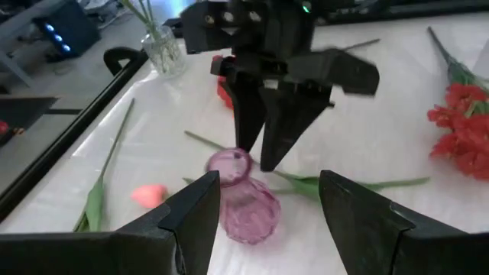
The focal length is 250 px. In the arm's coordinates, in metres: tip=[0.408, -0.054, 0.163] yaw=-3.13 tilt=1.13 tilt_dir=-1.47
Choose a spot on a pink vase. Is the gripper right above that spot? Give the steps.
Pink vase: at (250, 228)
Spot straight below the gripper: below the picture
Gap right in the picture ≈ -0.032 m
Gap up in the picture ≈ 0.036 m
Picture right, in the arm's axes = (cos(yaw), sin(yaw)) = (cos(-3.13), sin(-3.13)) = (-1.000, -0.012)
Picture up, in the arm's axes = (-sin(yaw), cos(yaw)) = (0.012, -1.000)
Move = gap right · picture right + gap up · picture up = -0.032 · (-1.000, -0.012) + 0.036 · (0.012, -1.000) = (0.032, -0.036) m
New position = tip + move = (0.408, -0.054) + (0.032, -0.036) = (0.440, -0.090) m
Distance to move = √(0.032² + (-0.036)²) = 0.048 m
Lined up (within 0.02 m)? 0.048 ≥ 0.02, so no
